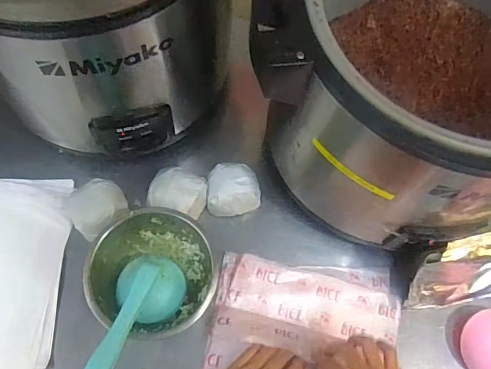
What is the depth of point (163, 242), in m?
0.576
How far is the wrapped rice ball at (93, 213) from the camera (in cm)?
64.2
